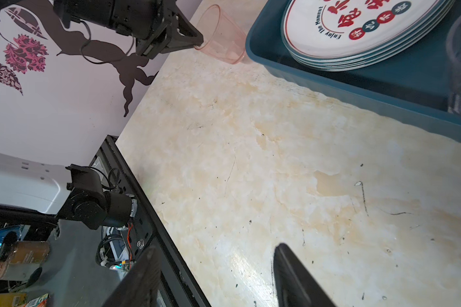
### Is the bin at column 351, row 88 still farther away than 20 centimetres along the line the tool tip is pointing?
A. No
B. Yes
A. No

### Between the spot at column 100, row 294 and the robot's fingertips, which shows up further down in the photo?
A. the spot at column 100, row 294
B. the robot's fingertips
A. the spot at column 100, row 294

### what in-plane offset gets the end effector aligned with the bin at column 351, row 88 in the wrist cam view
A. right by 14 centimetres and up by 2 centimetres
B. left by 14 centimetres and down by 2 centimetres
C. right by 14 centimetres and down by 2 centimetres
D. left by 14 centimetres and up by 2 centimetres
A. right by 14 centimetres and up by 2 centimetres

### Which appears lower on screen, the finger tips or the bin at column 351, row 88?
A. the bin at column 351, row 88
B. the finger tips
B. the finger tips

